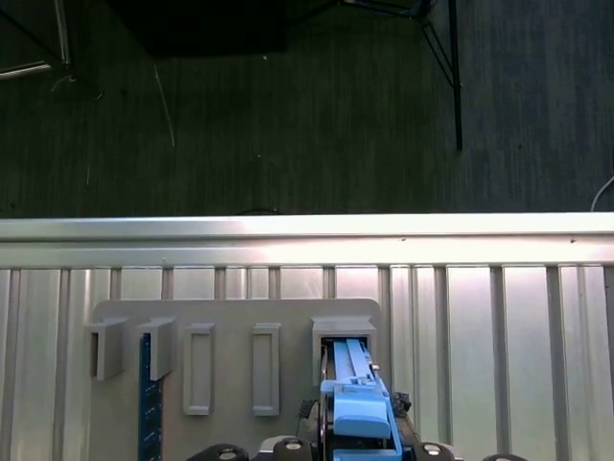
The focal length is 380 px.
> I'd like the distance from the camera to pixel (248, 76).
42.6 inches
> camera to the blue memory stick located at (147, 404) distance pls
9.5 inches
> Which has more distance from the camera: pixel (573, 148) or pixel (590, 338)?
Pixel (573, 148)
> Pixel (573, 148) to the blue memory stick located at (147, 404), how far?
46.4 inches
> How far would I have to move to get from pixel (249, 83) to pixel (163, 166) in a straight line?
13.5 inches
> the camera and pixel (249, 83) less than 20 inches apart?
No
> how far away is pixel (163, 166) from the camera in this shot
42.8 inches
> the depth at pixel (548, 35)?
40.8 inches
